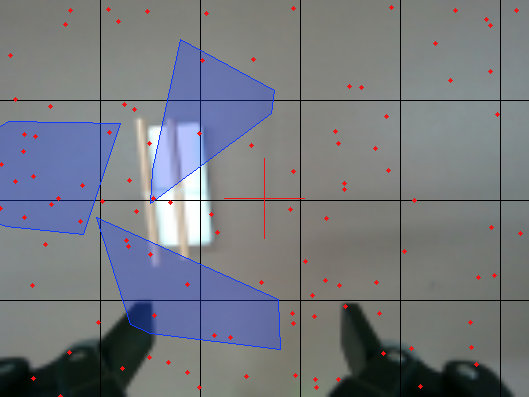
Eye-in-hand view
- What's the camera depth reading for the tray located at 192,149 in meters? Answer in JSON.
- {"value_m": 0.632}
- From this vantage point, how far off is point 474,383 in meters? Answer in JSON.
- {"value_m": 0.091}
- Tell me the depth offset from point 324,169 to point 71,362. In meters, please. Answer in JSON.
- {"value_m": -0.536}
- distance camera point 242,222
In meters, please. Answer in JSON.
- {"value_m": 0.651}
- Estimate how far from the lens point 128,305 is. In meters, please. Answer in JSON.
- {"value_m": 0.673}
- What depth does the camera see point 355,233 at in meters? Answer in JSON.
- {"value_m": 0.651}
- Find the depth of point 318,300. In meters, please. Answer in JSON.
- {"value_m": 0.667}
